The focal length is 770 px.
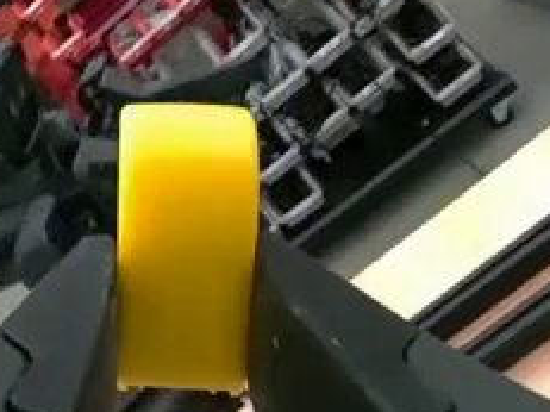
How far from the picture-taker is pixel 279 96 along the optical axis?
2.18 m

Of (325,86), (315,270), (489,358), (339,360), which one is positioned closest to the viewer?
(339,360)

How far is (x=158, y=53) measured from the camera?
2133 mm

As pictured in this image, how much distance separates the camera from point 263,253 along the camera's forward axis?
0.324 feet

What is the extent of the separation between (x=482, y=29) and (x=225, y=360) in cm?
282.4

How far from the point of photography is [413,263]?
0.70 m

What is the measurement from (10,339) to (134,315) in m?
0.03

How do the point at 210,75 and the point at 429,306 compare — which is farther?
the point at 429,306

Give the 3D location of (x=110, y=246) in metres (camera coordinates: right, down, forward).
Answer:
(-0.021, 0.005, 0.099)

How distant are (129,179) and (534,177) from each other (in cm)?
62.7

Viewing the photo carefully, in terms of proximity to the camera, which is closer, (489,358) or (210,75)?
(210,75)

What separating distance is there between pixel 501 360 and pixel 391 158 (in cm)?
177.2

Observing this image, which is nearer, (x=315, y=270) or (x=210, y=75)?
(x=315, y=270)

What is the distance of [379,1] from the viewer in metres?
2.10

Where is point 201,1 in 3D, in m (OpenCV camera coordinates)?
(-0.199, -0.557, 2.064)

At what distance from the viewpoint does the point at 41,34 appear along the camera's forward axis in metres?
2.07

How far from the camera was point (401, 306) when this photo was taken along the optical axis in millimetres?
665

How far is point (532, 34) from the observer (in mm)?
2559

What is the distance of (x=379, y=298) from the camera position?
689 millimetres

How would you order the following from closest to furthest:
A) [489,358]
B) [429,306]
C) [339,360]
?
[339,360], [489,358], [429,306]

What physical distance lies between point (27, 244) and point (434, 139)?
207.0 centimetres

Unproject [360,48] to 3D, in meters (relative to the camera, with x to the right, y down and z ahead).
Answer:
(0.225, -0.432, 2.173)

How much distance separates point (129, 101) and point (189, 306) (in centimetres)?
29.1
